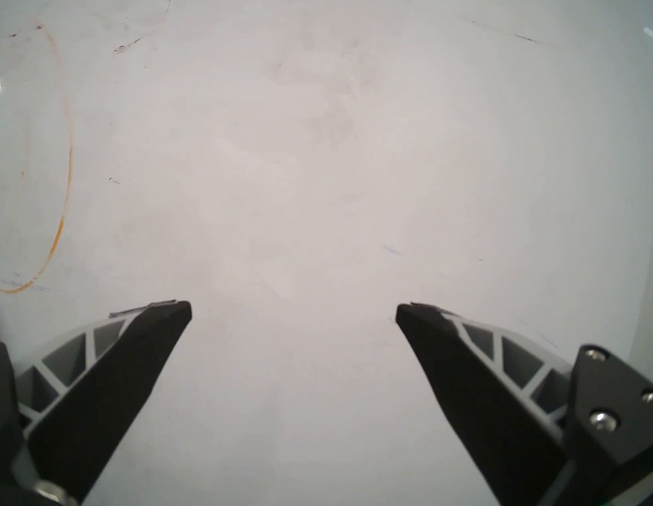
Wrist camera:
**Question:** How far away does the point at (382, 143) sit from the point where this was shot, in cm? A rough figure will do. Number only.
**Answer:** 21

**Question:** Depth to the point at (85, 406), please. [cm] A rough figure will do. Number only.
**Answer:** 6

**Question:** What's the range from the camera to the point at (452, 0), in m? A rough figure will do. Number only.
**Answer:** 0.20

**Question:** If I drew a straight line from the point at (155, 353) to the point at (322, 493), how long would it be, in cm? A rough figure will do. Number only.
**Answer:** 23

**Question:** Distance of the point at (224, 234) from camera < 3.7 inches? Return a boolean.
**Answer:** False

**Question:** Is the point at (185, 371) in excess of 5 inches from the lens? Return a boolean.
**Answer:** True

